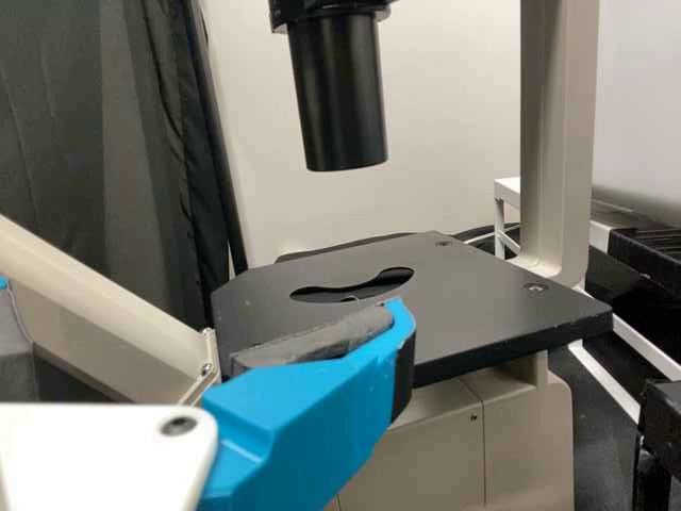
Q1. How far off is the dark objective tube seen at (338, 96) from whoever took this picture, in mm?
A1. 222mm

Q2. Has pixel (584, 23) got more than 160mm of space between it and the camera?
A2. Yep

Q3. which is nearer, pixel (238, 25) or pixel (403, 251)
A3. Pixel (403, 251)

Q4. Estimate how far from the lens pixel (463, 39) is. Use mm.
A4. 748mm

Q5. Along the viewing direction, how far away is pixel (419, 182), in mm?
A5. 809mm

